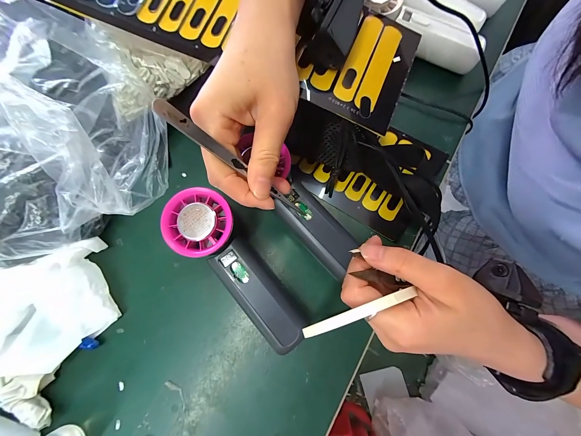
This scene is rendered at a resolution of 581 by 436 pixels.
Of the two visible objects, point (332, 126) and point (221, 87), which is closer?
point (221, 87)

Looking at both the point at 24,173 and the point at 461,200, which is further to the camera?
the point at 461,200

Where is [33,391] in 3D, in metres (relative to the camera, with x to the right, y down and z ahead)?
(-0.220, 0.148, 0.210)

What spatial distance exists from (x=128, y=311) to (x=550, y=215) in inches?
15.04

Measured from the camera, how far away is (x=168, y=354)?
0.23 metres

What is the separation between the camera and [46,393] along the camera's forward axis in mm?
221

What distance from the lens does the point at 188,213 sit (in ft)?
0.66

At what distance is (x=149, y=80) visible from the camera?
246mm

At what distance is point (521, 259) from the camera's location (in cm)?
30.0

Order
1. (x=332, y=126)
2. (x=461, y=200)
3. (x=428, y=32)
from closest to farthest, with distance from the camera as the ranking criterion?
(x=332, y=126) < (x=428, y=32) < (x=461, y=200)

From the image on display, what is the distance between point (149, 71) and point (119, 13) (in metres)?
0.04

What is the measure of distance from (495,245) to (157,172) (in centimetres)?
40.1

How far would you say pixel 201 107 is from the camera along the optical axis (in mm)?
142

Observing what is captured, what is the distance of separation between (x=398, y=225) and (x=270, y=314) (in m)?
0.15

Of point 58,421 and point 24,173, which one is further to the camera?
point 58,421

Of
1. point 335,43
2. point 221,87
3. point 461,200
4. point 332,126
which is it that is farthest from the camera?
point 461,200

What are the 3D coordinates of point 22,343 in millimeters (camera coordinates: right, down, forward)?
(-233, 109, 213)

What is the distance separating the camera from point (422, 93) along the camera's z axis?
0.31m

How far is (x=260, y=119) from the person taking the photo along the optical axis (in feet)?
0.50

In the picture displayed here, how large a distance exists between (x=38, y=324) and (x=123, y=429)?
0.12 metres

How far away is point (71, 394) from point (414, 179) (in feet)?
1.24

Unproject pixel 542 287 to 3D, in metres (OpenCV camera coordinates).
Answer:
(0.313, 0.086, 0.304)

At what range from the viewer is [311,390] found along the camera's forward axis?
212mm
